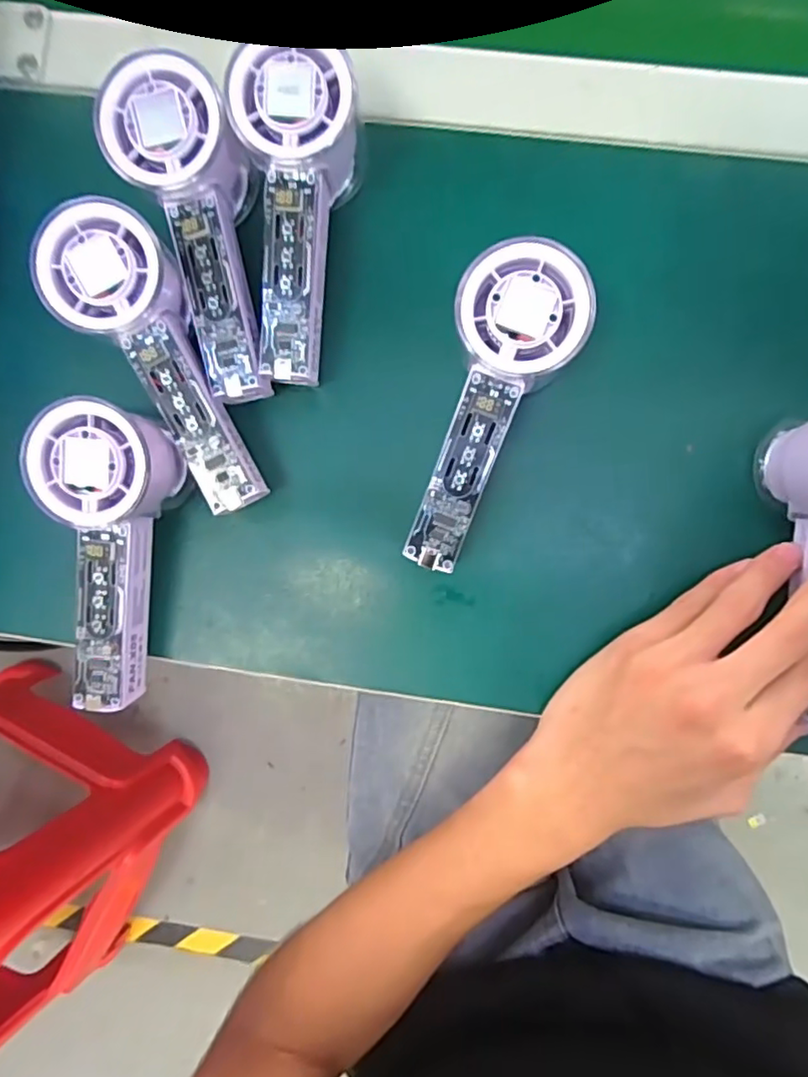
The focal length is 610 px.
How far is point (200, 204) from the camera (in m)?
0.274
